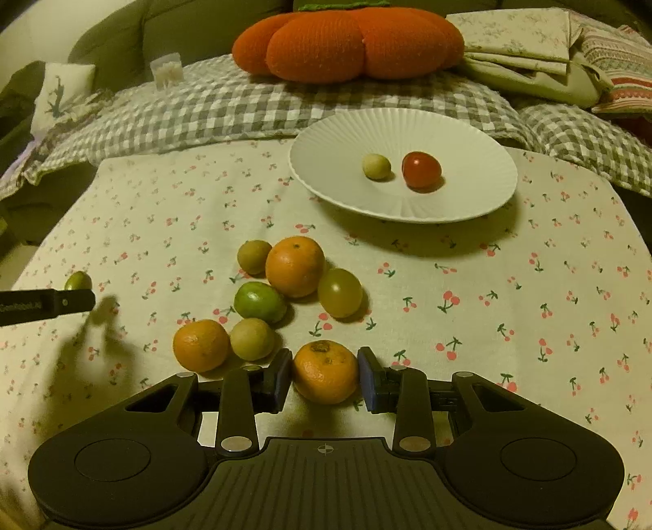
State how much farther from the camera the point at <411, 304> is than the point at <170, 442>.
by 147 mm
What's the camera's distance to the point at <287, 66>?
Somewhere near 312 mm.
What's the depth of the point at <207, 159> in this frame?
It's 369 mm away.
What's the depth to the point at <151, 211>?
It's roughly 311 mm from the lens.
